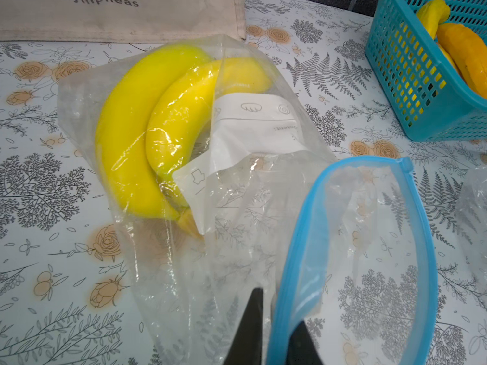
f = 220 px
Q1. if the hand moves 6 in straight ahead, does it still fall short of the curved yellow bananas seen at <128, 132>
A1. nope

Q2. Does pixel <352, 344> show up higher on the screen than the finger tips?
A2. Nope.

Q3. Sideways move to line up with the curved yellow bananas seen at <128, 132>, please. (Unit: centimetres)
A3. Around 9.9 cm left.

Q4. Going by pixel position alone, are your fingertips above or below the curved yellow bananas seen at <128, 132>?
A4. The fingertips appear below the curved yellow bananas seen at <128, 132> in the camera image.

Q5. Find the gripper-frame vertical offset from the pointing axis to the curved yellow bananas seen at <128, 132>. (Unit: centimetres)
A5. Go 4.2 cm up.

